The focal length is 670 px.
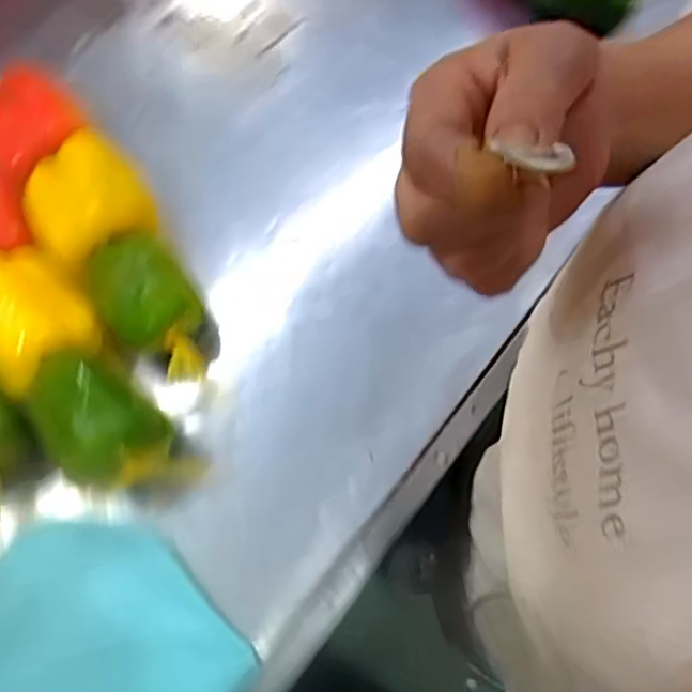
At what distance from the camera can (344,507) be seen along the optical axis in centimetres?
54.3

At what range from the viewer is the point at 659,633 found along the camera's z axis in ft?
0.669

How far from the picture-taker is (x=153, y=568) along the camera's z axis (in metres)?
0.515

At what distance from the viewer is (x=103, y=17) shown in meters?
0.691

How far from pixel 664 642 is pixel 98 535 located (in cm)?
43.4

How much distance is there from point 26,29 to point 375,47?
347 millimetres

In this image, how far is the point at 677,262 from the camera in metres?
0.252

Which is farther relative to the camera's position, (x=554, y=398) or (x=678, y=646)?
(x=554, y=398)

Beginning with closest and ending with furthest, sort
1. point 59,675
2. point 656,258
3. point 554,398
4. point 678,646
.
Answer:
point 678,646, point 656,258, point 554,398, point 59,675

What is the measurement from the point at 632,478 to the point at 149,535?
40.0 centimetres

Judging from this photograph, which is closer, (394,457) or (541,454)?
(541,454)

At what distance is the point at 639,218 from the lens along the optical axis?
28.6cm

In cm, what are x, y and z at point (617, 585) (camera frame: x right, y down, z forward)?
(9.7, 8.6, 22.7)

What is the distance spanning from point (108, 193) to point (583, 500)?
0.431 meters

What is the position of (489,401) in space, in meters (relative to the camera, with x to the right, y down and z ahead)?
(0.114, 0.047, 0.527)

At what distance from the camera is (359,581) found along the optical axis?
0.493 meters

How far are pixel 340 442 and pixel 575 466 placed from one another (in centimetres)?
30.5

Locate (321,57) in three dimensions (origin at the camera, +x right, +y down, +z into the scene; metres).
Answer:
(-0.022, -0.266, 0.667)

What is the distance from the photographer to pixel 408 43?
672 mm

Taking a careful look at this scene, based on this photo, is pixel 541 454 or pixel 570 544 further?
pixel 541 454

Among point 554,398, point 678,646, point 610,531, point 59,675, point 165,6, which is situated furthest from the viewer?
point 165,6

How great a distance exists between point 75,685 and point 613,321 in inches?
17.69

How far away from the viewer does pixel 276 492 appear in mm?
546
